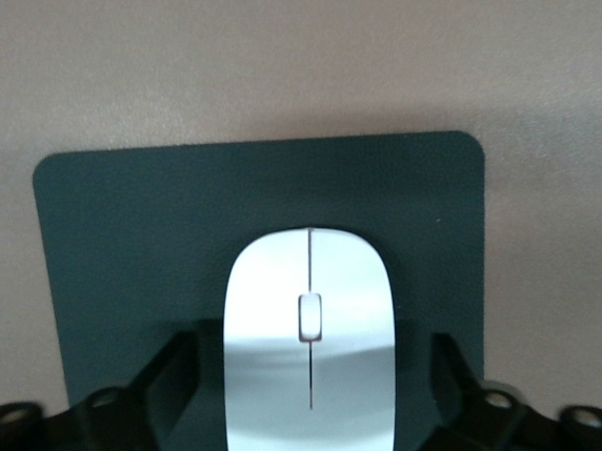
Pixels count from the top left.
Q1. Tell me the gap between the fingertips and the mouse at (307,342).
(A) 17 millimeters (B) 35 millimeters
A1. (B) 35 millimeters

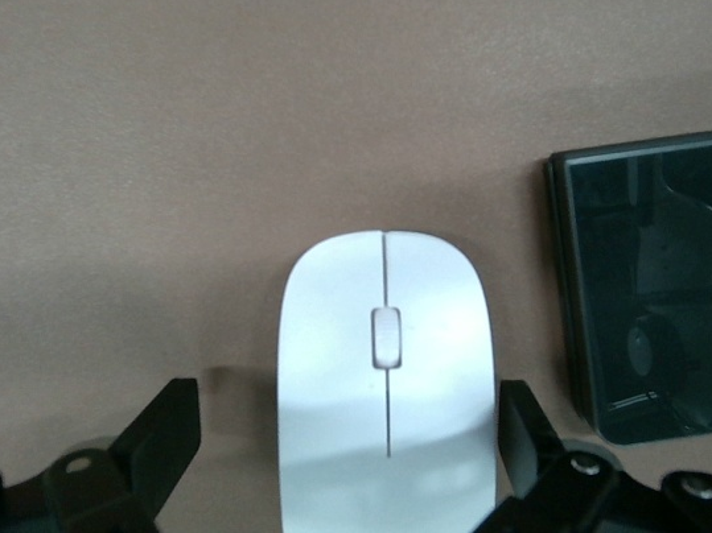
Q2. Tell me the gap between the fingertips and the mouse at (385,375).
(A) 44 millimeters (B) 82 millimeters
A2. (A) 44 millimeters

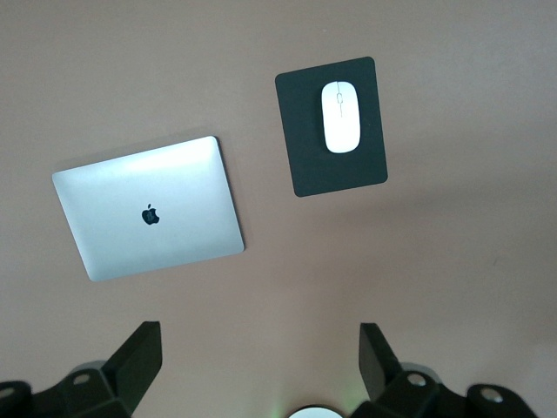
Q3. Tell me the gap between the fingertips and the mouse at (340,117).
(A) 961 millimeters (B) 449 millimeters
A3. (B) 449 millimeters

